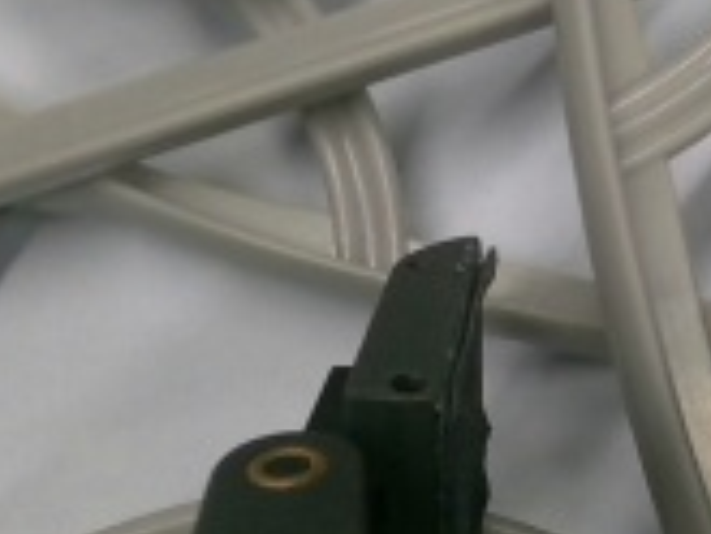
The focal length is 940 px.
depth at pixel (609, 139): 9.6 centimeters.
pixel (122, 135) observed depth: 12.7 centimeters.
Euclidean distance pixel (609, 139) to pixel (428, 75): 4.9 centimeters.
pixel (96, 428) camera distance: 13.5 centimeters.
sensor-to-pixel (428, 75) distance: 14.0 centimeters.
